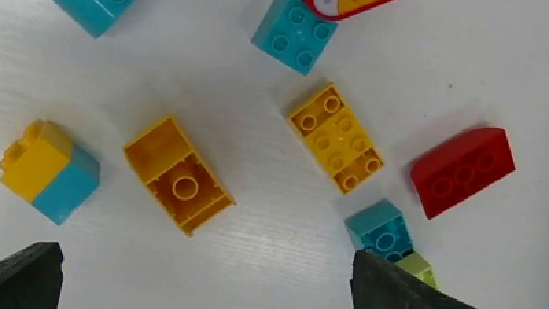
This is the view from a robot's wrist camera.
Quick check: the yellow brick near x=34, y=159 wider than 0.76 inches? yes
What depth does the camera see the yellow brick near x=34, y=159 at? Reply in plain English. The camera is 10.5 inches from the yellow brick near x=34, y=159.
